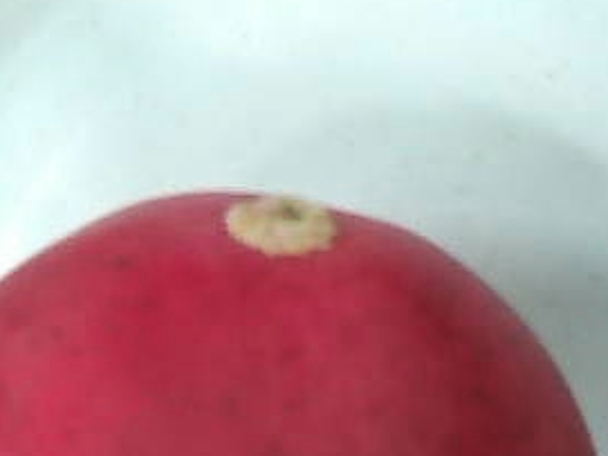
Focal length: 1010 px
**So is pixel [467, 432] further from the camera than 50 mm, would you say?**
Yes

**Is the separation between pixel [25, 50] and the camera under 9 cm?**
No

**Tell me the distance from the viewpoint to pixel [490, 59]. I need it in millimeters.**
It's roughly 148 mm from the lens.

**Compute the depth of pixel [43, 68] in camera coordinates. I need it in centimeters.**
It's roughly 16.3 cm from the lens.

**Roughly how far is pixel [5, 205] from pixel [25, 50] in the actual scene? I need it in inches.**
It's about 1.0 in.

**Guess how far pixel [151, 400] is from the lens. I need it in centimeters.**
It's roughly 7.6 cm from the lens.

